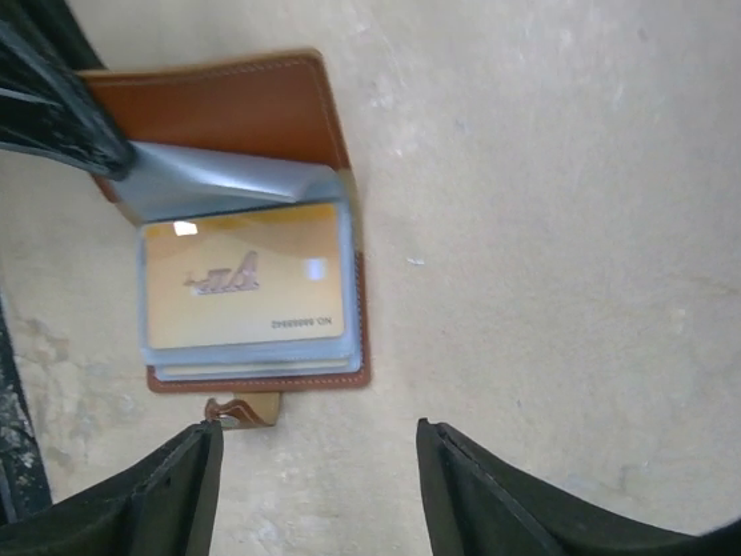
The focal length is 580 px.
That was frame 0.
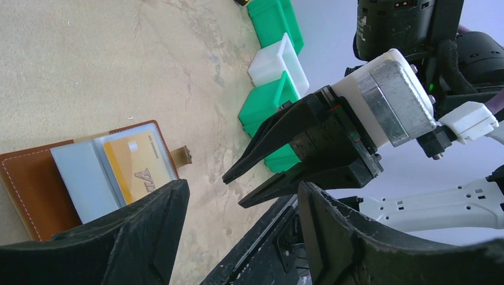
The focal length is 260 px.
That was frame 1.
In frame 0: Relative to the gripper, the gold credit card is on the left.
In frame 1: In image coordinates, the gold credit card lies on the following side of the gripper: left.
